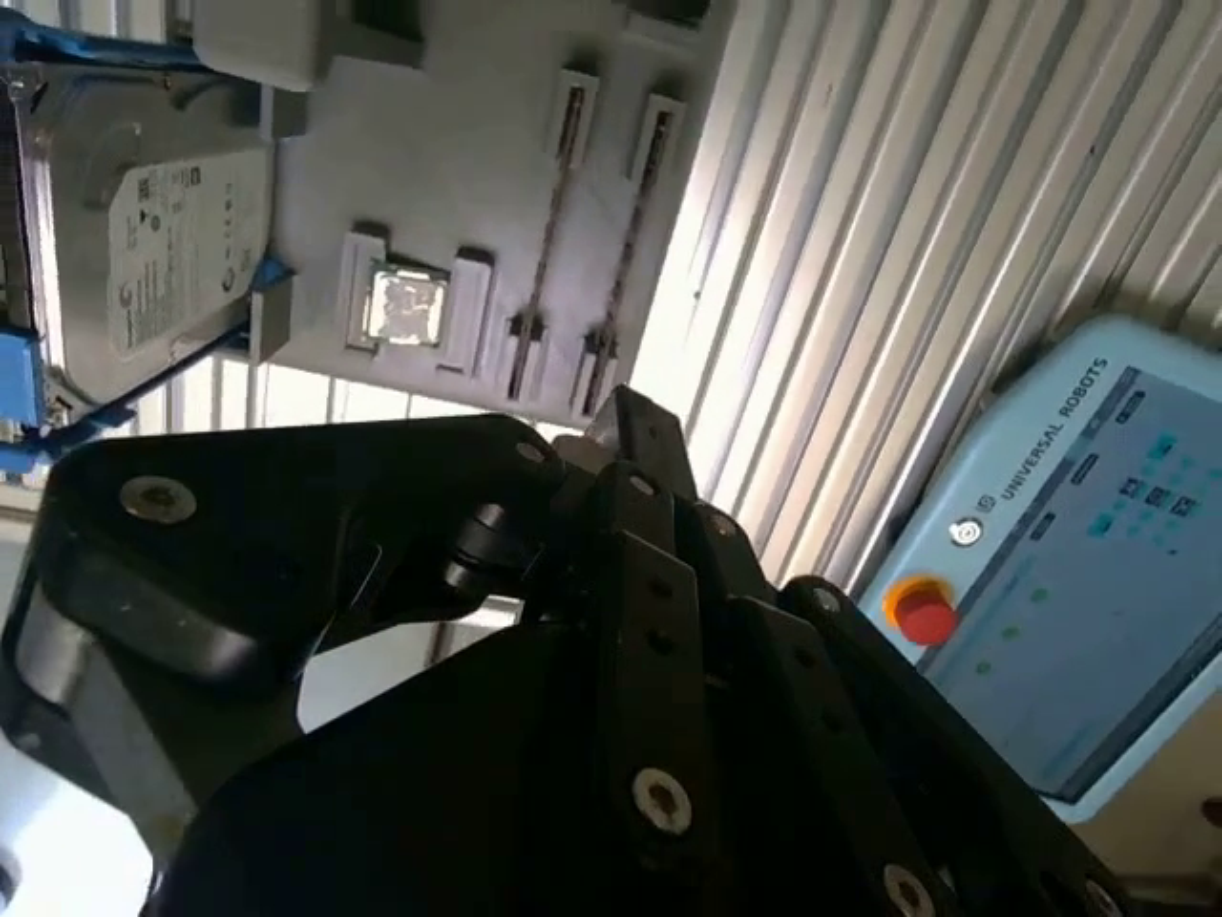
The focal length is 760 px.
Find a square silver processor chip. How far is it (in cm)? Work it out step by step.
Position in the image: (405, 314)
Endpoints: (401, 344), (410, 268)
Span in the image = √((410 - 401)² + (344 - 268)²) = 77 px
Physical span ≈ 3.5 cm
Depth = focal length × physical span / span in the image = 760 × 3.5 / 77 = 34.5 cm
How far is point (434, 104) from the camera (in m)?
0.312
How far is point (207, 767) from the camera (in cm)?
6.3
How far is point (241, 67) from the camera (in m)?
0.187
